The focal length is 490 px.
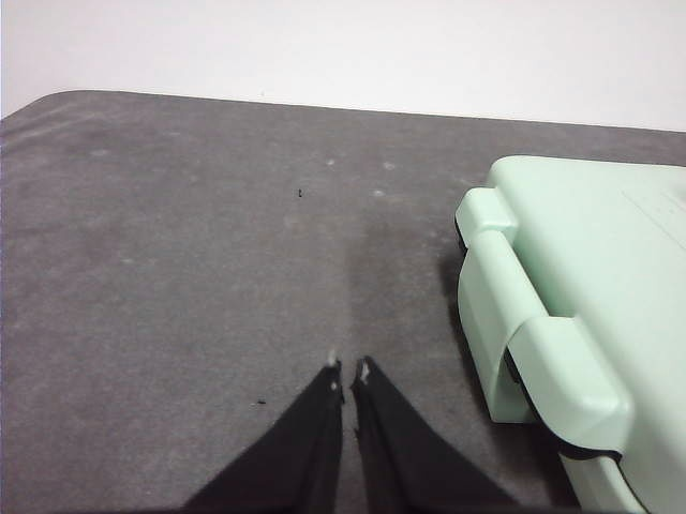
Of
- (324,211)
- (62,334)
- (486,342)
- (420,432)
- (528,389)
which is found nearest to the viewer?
(420,432)

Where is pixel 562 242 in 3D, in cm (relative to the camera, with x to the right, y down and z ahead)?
(10.6, -0.8, 24.6)

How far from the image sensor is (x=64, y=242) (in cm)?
36.0

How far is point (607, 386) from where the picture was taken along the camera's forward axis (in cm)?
17.6

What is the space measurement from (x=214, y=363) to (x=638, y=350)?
0.679 ft

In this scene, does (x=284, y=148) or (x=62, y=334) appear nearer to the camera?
(x=62, y=334)

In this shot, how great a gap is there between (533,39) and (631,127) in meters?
0.21

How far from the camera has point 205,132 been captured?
0.57 m

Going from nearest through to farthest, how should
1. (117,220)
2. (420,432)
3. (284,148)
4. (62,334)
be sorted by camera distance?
1. (420,432)
2. (62,334)
3. (117,220)
4. (284,148)

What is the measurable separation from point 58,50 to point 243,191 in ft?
1.32

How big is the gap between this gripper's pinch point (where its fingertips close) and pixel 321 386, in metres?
0.02

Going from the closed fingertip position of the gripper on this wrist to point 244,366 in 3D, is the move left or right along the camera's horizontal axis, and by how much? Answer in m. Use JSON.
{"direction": "left", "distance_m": 0.061}

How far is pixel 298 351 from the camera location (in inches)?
11.29

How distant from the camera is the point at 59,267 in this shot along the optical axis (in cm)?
33.6

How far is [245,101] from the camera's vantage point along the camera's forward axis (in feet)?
2.27

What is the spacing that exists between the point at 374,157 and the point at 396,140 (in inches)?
2.60

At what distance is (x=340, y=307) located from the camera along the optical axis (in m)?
0.32

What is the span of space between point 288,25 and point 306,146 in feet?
0.62

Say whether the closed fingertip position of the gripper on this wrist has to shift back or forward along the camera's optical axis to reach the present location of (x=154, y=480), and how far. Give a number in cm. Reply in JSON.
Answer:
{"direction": "forward", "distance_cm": 9.2}

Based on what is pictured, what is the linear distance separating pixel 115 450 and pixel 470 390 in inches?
7.13

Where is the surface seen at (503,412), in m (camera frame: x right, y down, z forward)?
(0.077, 0.078, 0.246)

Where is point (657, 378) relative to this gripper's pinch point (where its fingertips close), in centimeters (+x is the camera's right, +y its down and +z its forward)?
(10.6, 1.3, 4.8)

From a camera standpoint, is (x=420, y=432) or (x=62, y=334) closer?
(x=420, y=432)

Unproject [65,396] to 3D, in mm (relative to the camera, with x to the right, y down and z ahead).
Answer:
(-144, 71, 248)

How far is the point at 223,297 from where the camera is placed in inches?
12.72

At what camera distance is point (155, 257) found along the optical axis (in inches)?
13.97

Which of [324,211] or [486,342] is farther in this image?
[324,211]
